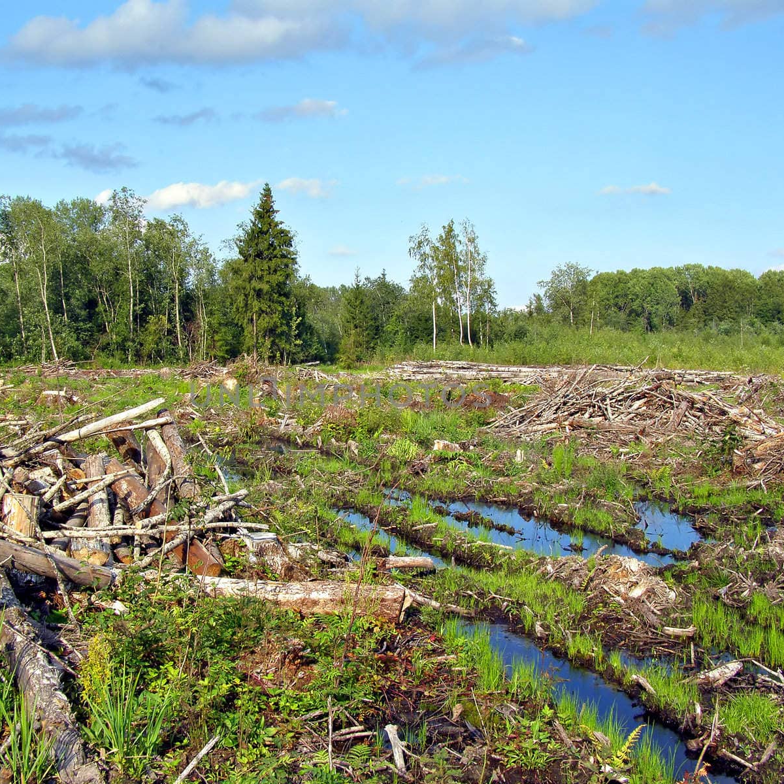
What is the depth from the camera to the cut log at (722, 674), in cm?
540.2
